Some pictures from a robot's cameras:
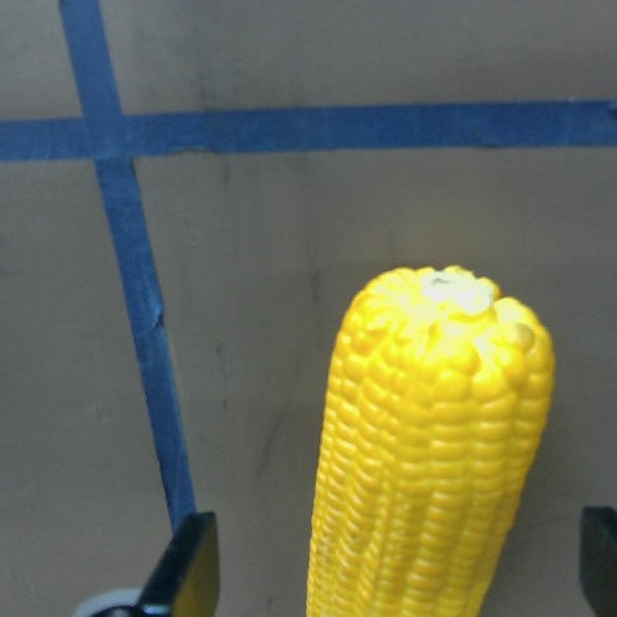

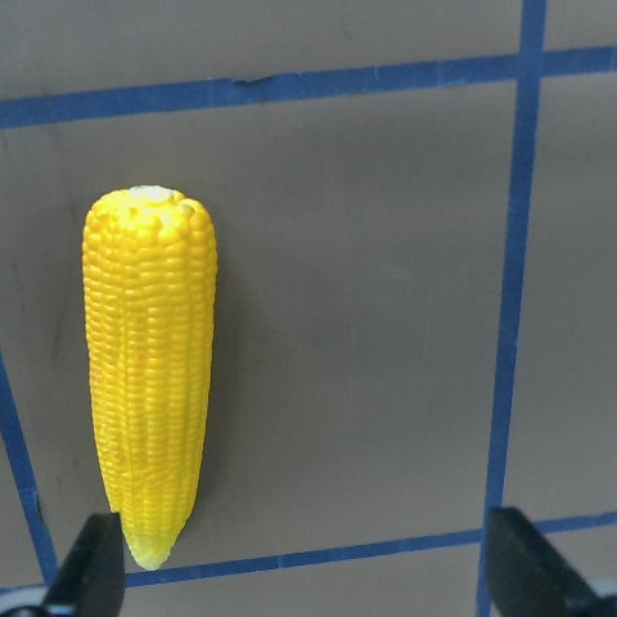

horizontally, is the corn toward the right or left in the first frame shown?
right

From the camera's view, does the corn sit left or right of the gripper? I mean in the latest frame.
left

